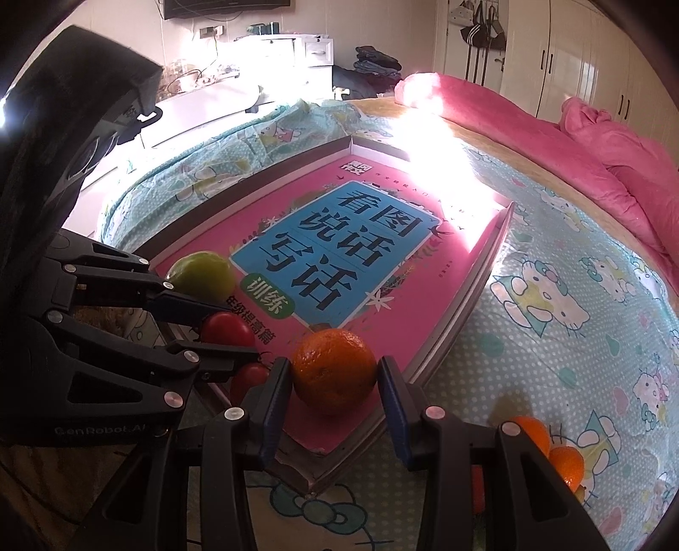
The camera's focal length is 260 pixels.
(1) Can I get the width of the orange located at column 333, row 364?
Solution: About 3.9 centimeters.
(2) Depth of the orange located at column 333, row 364 from the viewer?
Solution: It's roughly 10.7 centimeters from the lens.
(3) Estimate depth: the red fruit located at column 223, row 328.
Solution: Close to 13.2 centimeters.
